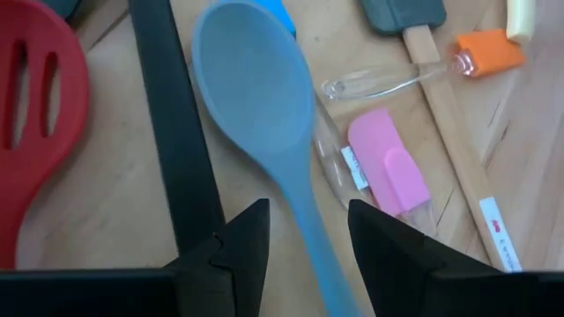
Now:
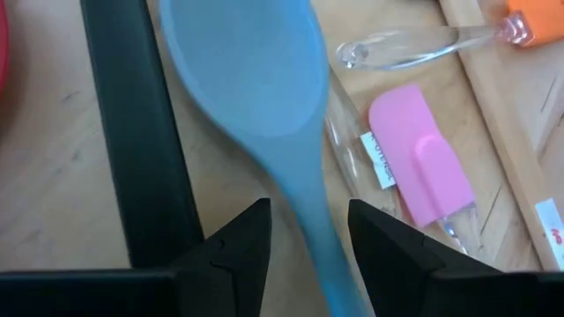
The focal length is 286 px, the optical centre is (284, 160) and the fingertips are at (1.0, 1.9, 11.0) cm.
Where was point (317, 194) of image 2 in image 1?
[308, 194]
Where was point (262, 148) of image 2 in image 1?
[265, 159]
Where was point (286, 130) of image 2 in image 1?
[284, 146]
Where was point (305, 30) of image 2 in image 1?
[297, 75]
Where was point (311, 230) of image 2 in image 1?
[304, 224]
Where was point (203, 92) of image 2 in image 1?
[222, 116]
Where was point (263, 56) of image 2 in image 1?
[267, 95]
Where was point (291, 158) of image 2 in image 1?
[288, 166]
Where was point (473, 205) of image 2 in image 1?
[430, 203]
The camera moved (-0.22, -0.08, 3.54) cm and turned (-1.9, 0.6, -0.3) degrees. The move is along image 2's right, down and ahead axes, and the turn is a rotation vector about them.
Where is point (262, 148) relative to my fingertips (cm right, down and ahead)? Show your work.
In image 1: (265, 159)
Lens distortion: small
With the camera's turn undone = (265, 159) rotated by (1.9, -0.6, 0.3) degrees = (262, 149)
Shift in y = 149 - 148 = 1 px, too small to triangulate
Estimated depth ~ 9.2 cm
Right of the camera = (x - centre x) * depth / focal length = (262 - 284) * 9.2 / 286 = -0.7 cm
Down from the camera = (y - centre y) * depth / focal length = (148 - 160) * 9.2 / 286 = -0.4 cm
From the fingertips = (right, down, depth) - fingertips = (-0.7, -0.4, 9.2) - (1.0, 1.9, 11.0) = (-1.7, -2.3, -1.8) cm
If I closed now, would that point be between the fingertips? no
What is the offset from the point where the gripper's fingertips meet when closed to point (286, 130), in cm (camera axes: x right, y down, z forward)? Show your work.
In image 1: (284, 146)
Lens distortion: small
With the camera's turn undone = (284, 146) rotated by (1.9, -0.6, 0.3) degrees = (281, 136)
Shift in y = 136 - 130 = 6 px, too small to triangulate
Estimated depth ~ 9.5 cm
Right of the camera = (x - centre x) * depth / focal length = (286 - 284) * 9.5 / 286 = 0.1 cm
Down from the camera = (y - centre y) * depth / focal length = (130 - 160) * 9.5 / 286 = -1.0 cm
From the fingertips = (right, down, depth) - fingertips = (0.1, -1.0, 9.5) - (1.0, 1.9, 11.0) = (-0.9, -2.9, -1.5) cm
If I closed now, would that point be between the fingertips? no
